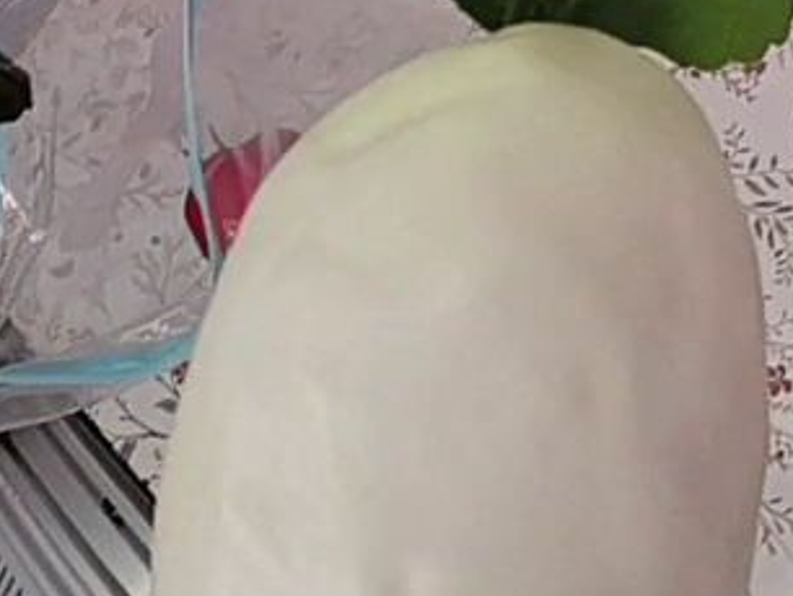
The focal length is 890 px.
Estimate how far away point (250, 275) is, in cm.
7.1
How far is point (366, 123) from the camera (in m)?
0.071
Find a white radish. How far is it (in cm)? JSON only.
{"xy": [470, 449], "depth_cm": 6.0}
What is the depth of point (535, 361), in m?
0.060
